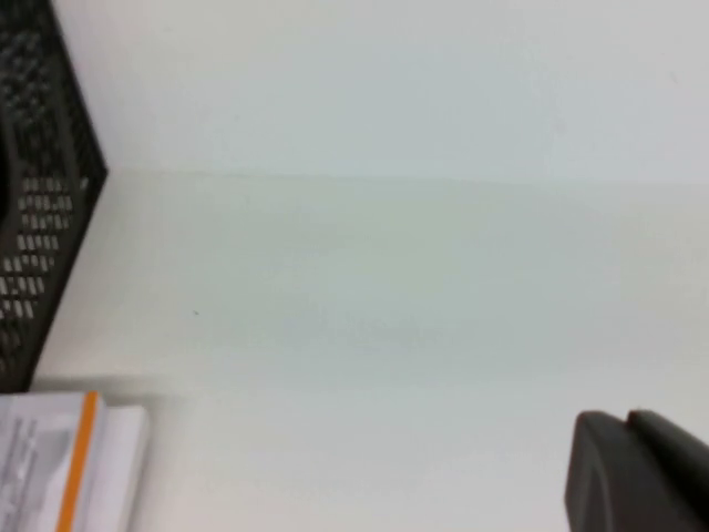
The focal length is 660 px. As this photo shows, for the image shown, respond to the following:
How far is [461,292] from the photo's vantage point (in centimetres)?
50.9

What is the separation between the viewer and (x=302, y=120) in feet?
1.804

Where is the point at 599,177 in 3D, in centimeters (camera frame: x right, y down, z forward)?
(22.8, -8.5, 60.0)

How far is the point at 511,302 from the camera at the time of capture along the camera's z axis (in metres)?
0.504

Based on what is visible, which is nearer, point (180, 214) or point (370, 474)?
point (370, 474)

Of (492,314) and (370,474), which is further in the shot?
(492,314)

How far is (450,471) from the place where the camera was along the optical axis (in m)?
0.416

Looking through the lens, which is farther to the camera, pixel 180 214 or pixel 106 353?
pixel 180 214

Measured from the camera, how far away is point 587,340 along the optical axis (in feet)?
1.586

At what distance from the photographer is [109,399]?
1.453 ft

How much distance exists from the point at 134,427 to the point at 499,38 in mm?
367

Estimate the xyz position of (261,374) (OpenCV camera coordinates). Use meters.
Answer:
(-0.057, 0.069, 0.457)

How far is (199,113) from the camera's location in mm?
546

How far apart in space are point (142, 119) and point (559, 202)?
1.177ft

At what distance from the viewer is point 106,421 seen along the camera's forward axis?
1.309ft

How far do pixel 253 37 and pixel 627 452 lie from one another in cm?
45.6

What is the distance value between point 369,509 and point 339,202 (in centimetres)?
26.4

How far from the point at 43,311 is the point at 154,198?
0.449 ft

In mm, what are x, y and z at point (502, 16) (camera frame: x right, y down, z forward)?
(112, -183, 478)

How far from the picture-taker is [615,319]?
1.632ft

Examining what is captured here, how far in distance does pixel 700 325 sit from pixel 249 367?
332 millimetres
